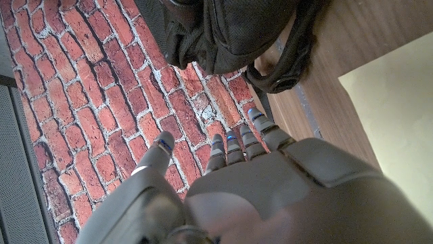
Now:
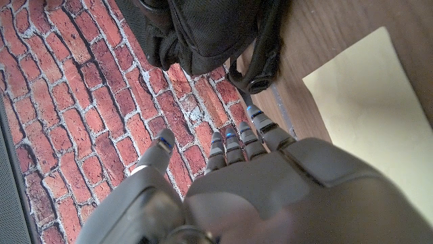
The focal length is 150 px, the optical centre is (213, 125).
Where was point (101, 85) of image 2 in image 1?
[113, 83]
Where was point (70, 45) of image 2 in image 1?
[83, 44]
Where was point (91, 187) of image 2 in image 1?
[105, 185]
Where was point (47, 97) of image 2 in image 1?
[62, 96]
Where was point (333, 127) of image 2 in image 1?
[375, 131]
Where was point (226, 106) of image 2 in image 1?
[239, 104]
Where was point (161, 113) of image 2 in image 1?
[173, 112]
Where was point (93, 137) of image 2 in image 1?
[106, 136]
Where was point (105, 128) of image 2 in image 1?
[118, 127]
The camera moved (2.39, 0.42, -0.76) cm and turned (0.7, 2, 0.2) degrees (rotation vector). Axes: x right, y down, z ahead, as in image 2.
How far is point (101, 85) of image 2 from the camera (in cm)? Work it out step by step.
Match in image 1: (113, 83)
Lens distortion: small
With the camera's turn undone = (113, 83) rotated by (-0.7, -2, -0.2) degrees = (105, 84)
Shift in x = 105 - 101 = 4 px, too small to triangulate
Depth by eye ≈ 56.0 cm
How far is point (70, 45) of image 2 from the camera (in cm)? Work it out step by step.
Match in image 1: (83, 44)
Lens distortion: small, but non-square pixels can throw off triangulation
Depth by eye ≈ 55.9 cm
